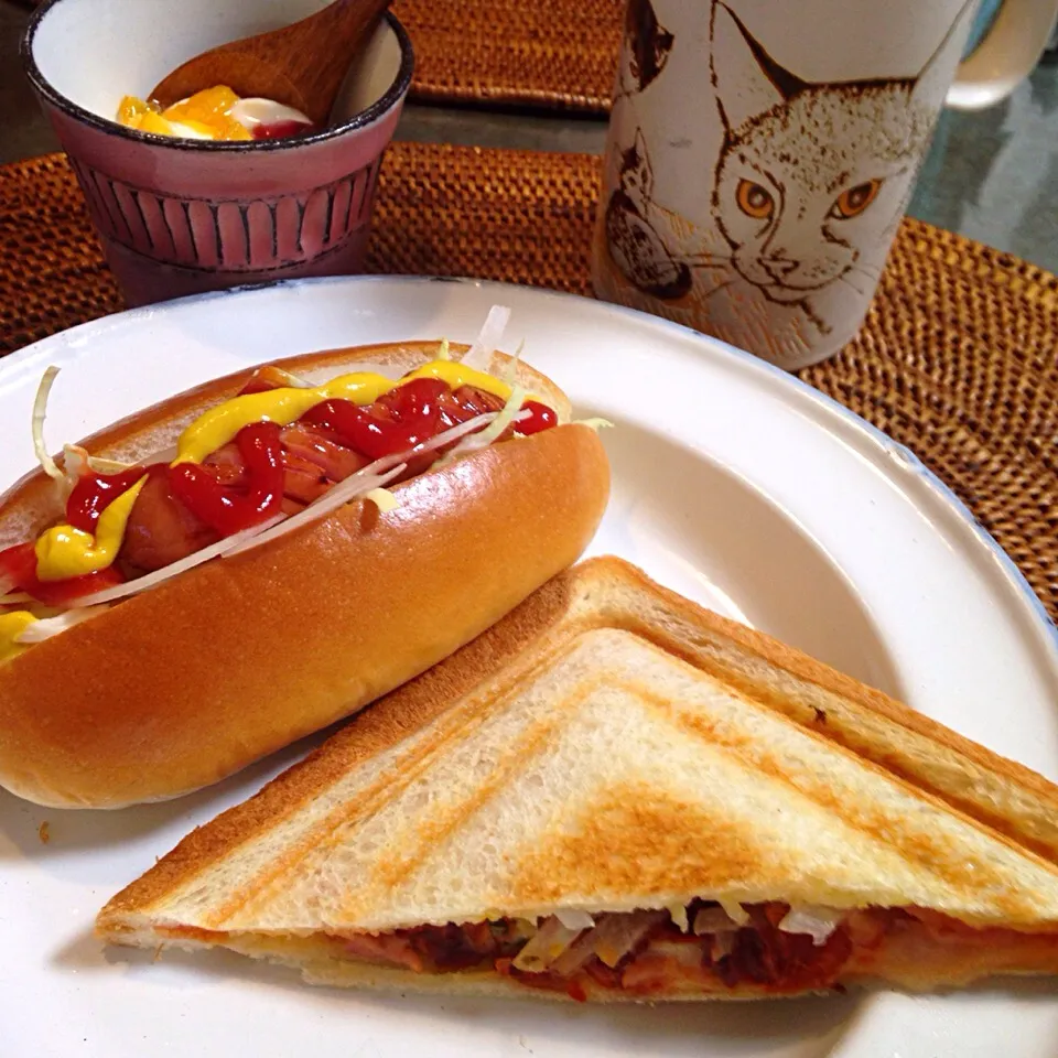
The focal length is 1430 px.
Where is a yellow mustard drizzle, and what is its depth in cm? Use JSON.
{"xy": [216, 434], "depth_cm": 30.7}
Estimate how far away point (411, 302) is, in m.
0.386
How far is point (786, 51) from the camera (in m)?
0.323
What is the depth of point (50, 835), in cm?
30.1
